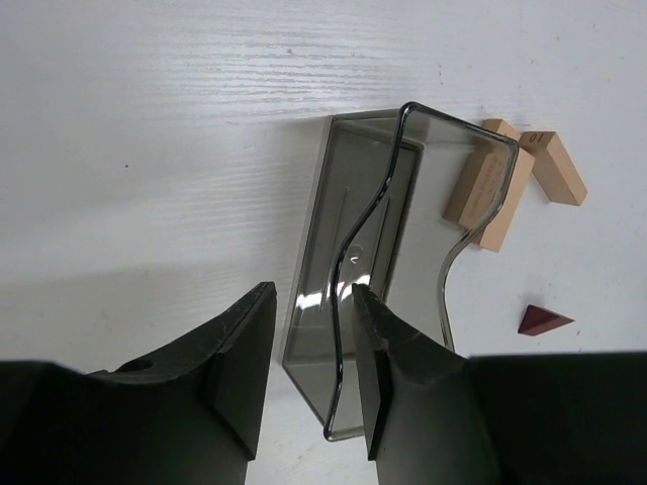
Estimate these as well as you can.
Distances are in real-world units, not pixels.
**Question:** What's the length of the vector from the spot at pixel column 361, row 80 to the spot at pixel column 344, row 279?
**Answer:** Approx. 4.6 inches.

**Question:** Give me the depth of the spot at pixel column 79, row 58.
**Answer:** Approx. 6.1 inches.

**Question:** If you measured from the camera, how much farther would the spot at pixel column 386, row 204 be than the spot at pixel column 25, row 139?
**Answer:** Approx. 3.8 inches.

**Question:** Find the depth of the spot at pixel column 344, row 279.
**Answer:** Approx. 9.7 inches.

**Question:** The spot at pixel column 135, row 95 or the spot at pixel column 361, row 80: which one is farther away from the camera?
**Answer:** The spot at pixel column 361, row 80.

